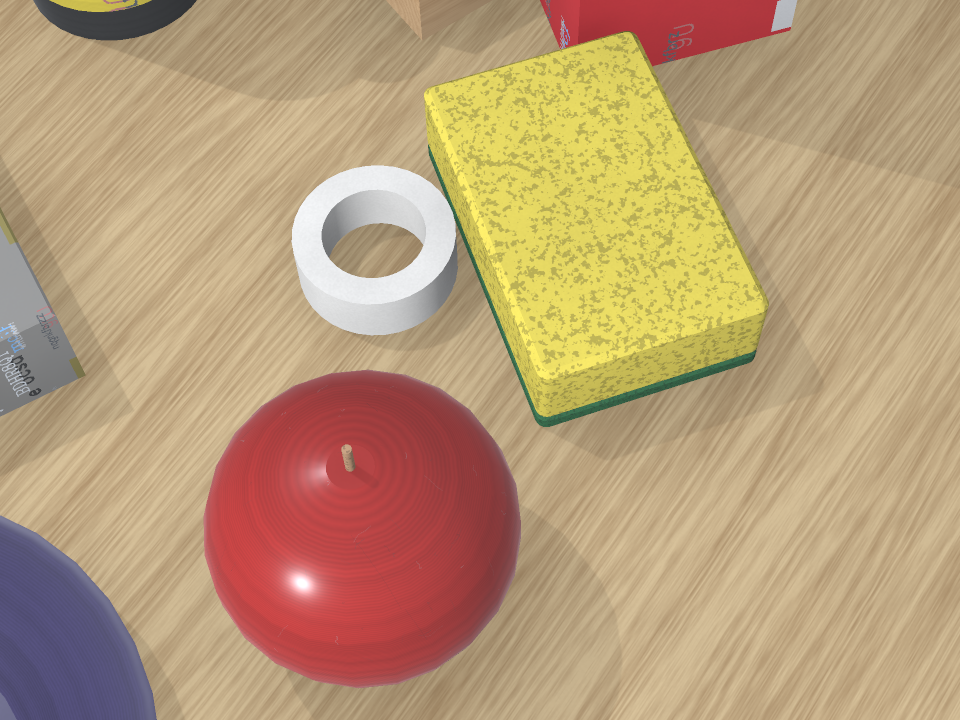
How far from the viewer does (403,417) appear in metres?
0.408

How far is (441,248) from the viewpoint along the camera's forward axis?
0.496 metres

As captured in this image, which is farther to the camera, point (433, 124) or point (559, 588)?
point (433, 124)

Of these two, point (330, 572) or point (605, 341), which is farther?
point (605, 341)

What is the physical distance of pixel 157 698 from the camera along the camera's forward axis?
0.451 m

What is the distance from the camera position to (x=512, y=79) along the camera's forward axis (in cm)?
50.7

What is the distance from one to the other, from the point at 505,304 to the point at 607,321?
0.103 feet

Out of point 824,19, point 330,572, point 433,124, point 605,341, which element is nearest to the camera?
point 330,572

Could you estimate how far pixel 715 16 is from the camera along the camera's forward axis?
0.536 meters

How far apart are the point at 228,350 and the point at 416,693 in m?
0.124

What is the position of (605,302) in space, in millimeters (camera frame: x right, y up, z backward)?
(36, 16, -469)

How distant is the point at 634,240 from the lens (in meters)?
0.478

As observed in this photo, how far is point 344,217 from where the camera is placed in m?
0.513

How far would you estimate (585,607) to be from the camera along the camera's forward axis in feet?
1.513

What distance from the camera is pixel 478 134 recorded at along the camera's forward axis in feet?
1.632

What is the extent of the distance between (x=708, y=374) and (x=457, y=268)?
8.5 centimetres

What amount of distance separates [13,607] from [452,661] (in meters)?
0.122

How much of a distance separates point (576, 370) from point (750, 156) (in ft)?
0.384

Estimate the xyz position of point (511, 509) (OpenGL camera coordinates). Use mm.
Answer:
(8, -38, -418)

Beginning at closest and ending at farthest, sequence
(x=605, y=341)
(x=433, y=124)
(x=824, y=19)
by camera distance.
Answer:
(x=605, y=341)
(x=433, y=124)
(x=824, y=19)

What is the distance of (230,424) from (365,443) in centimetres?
10.0

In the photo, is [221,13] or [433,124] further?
[221,13]

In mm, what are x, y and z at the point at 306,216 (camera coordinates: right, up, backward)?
(-53, 44, -502)
